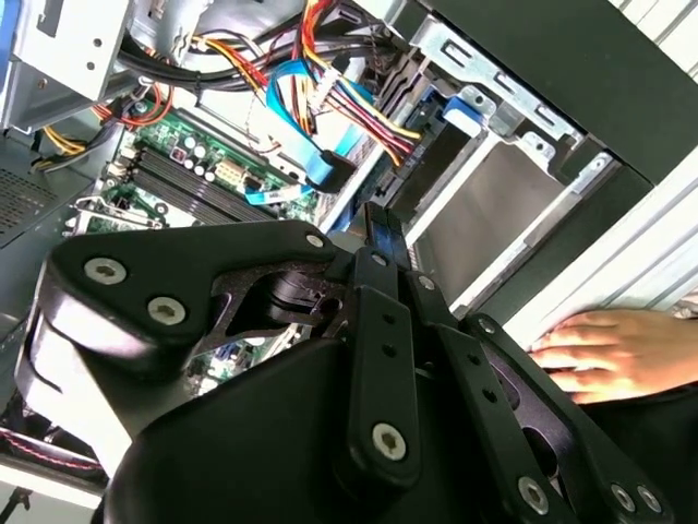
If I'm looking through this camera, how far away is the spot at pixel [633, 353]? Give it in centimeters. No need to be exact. 41 cm.
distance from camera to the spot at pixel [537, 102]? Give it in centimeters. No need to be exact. 17 cm.
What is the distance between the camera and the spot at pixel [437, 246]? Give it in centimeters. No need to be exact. 34 cm.
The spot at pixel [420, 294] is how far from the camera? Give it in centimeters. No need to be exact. 12 cm.
